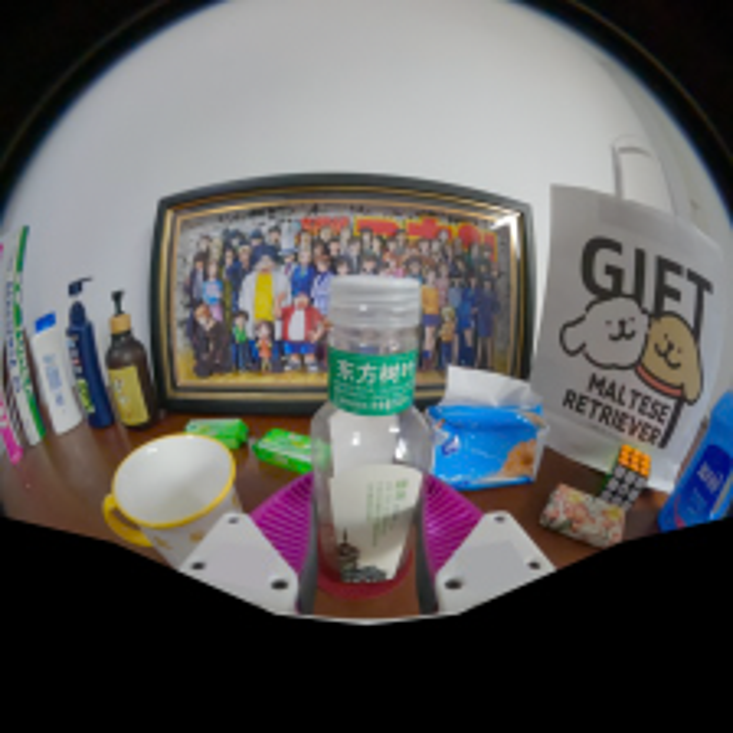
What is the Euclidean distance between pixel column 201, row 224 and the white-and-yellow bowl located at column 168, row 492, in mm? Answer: 369mm
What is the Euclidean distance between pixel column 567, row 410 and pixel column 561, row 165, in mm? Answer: 545mm
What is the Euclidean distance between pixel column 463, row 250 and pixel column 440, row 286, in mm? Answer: 71mm
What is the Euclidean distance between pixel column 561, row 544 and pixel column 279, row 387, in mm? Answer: 390mm
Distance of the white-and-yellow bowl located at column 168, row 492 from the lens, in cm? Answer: 16.4cm
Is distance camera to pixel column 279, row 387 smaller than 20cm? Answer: No
